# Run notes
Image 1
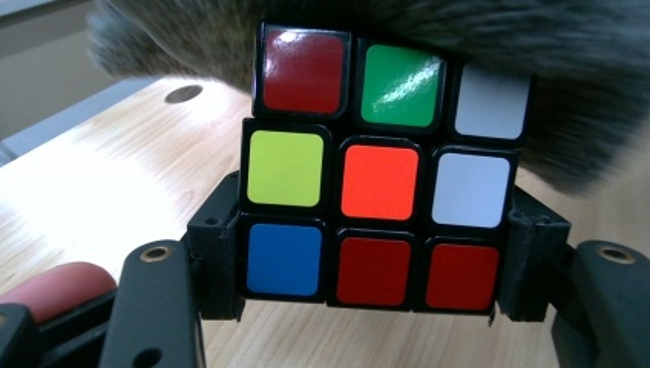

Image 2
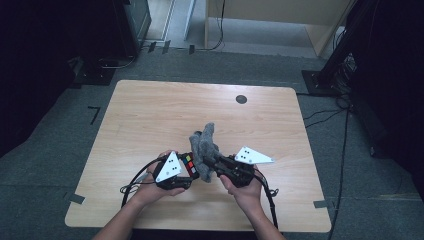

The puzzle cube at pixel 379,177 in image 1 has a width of 0.063 meters.
